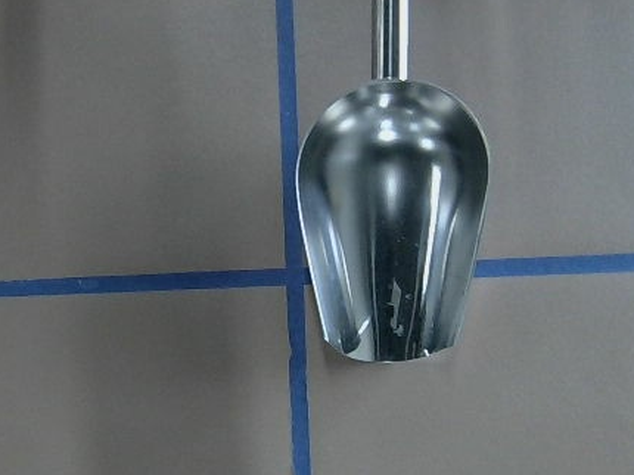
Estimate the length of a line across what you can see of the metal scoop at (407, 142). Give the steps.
Physical size ≈ 9.0 cm
Edges: (304, 142), (485, 142)
Size in pixels = 485 - 304 = 181 px
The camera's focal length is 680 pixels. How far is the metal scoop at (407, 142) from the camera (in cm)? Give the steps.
Distance from the camera = focal length · physical size / size in pixels = 680 · 9.0 / 181 = 33.8 cm
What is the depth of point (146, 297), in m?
0.40
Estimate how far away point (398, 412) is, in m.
0.38
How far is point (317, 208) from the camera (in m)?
0.36
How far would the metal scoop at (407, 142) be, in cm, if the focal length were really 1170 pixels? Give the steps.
Distance from the camera = focal length · physical size / size in pixels = 1170 · 9.0 / 181 = 58.2 cm
